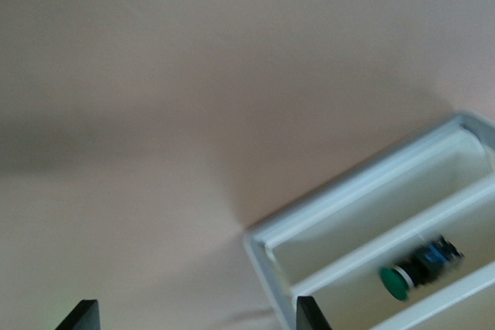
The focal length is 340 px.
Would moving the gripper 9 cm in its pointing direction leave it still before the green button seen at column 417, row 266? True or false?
True

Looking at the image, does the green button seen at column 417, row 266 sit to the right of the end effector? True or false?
True

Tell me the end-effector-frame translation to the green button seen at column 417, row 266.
Right 22.1 cm, then down 4.8 cm, then forward 18.9 cm

